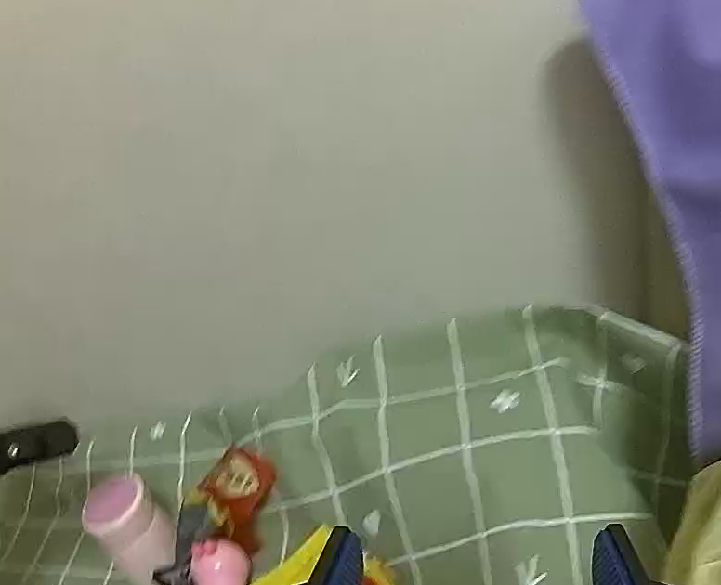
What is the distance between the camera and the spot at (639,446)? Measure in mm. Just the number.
300
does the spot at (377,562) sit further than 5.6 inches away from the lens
yes
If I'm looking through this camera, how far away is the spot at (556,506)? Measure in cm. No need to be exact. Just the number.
25
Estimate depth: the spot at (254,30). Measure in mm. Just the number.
303
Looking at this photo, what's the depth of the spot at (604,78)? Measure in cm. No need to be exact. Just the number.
28
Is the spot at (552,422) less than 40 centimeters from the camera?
yes
